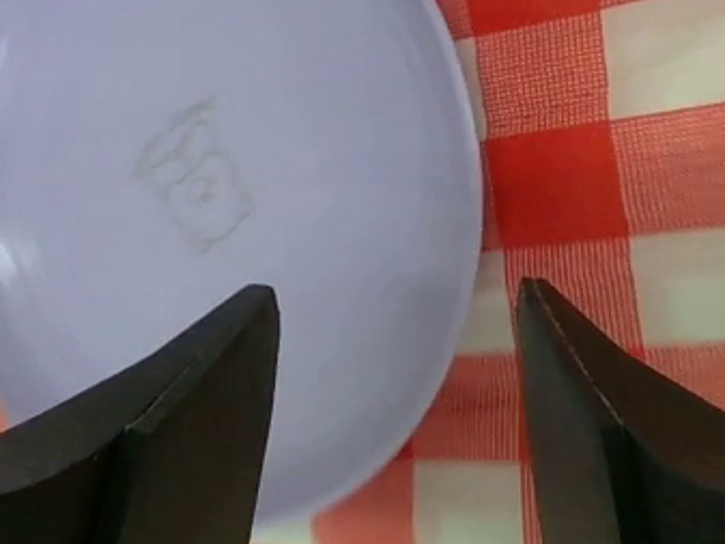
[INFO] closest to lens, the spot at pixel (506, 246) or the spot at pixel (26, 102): the spot at pixel (506, 246)
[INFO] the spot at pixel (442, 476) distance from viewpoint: 231 millimetres
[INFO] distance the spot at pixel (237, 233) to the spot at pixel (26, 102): 89 millimetres
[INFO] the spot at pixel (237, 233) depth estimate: 258 millimetres
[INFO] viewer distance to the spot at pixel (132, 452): 81 millimetres
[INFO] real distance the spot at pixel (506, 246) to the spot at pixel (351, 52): 67 millimetres
